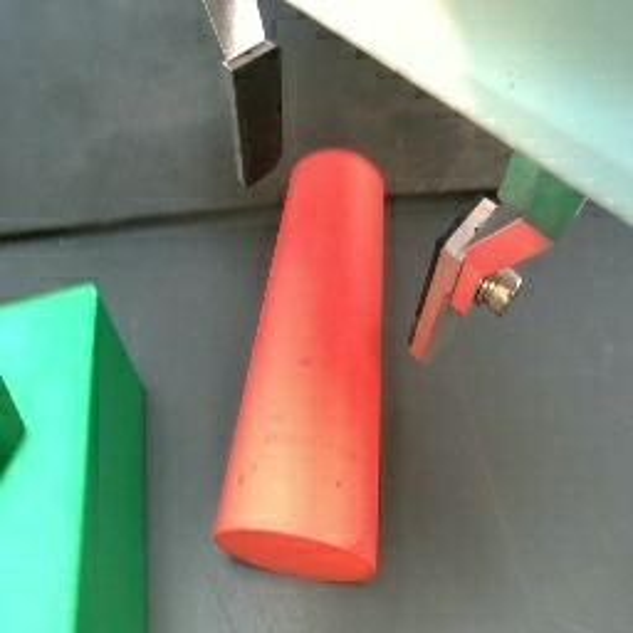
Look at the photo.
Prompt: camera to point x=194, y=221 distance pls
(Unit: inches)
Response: Approximately 9.2 in.

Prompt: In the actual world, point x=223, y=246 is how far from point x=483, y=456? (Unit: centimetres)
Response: Estimated: 15.7 cm.

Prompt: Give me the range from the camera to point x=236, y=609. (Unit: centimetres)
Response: Around 13.3 cm.

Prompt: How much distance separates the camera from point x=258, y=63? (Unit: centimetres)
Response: Depth: 15.3 cm.

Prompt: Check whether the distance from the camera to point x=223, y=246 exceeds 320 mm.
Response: Nope.

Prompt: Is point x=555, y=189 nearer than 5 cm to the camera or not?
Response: Nope.

